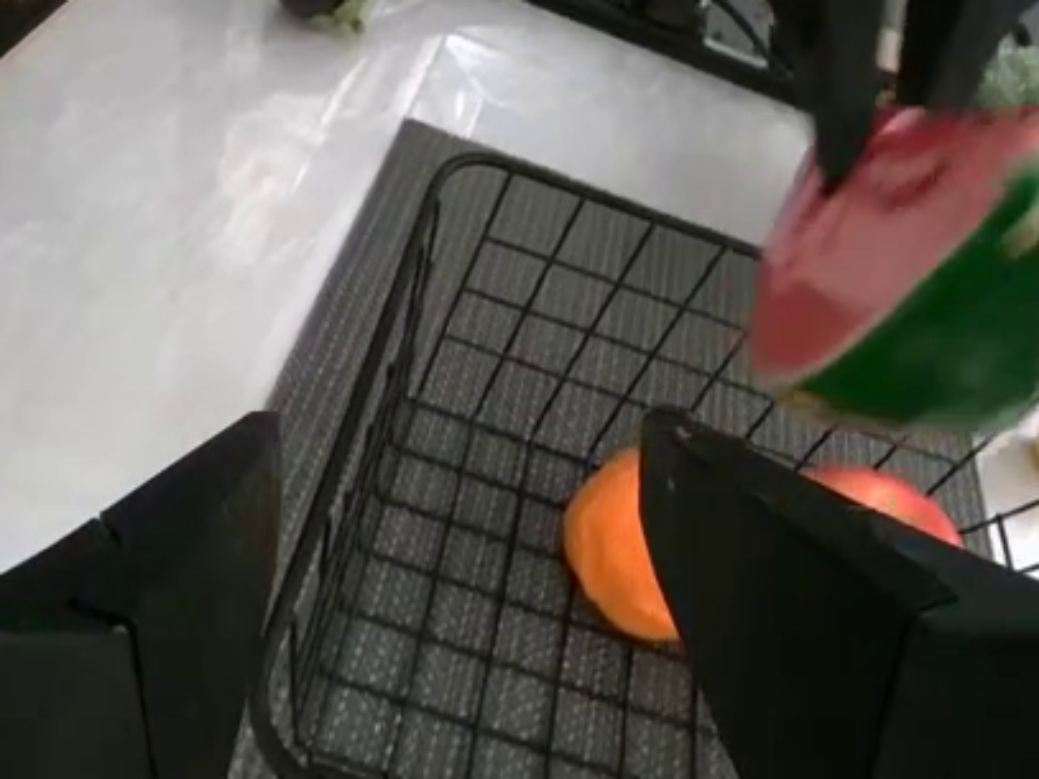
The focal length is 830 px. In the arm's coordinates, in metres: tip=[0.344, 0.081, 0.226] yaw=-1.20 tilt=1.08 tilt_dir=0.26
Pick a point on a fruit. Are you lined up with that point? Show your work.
Fruit: pixel (606, 552)
Spot straight below the gripper: below the image
Offset right in the image ≈ 0.106 m
Offset up in the image ≈ 0.076 m
Image right, in the arm's axes = (cos(yaw), sin(yaw)) = (cos(-1.20), sin(-1.20)) = (0.362, -0.932)
Image up, in the arm's axes = (-sin(yaw), cos(yaw)) = (0.932, 0.362)
Move = offset right × image right + offset up × image up = 0.106 × (0.362, -0.932) + 0.076 × (0.932, 0.362) = (0.109, -0.071) m
Target = tip + move = (0.344, 0.081) + (0.109, -0.071) = (0.453, 0.010) m
Length of the move = √(0.109² + (-0.071)²) = 0.130 m
Lined up (within 0.02 m)? 0.130 ≥ 0.02, so no
